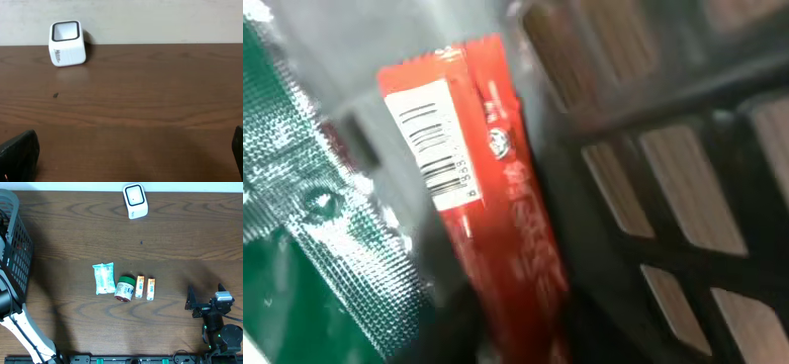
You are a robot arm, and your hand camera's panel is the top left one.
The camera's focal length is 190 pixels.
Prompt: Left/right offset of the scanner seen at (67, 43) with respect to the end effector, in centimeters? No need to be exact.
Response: Should be 16 centimeters left.

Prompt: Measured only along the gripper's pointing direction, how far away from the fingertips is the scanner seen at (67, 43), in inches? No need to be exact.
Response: It's 15 inches.

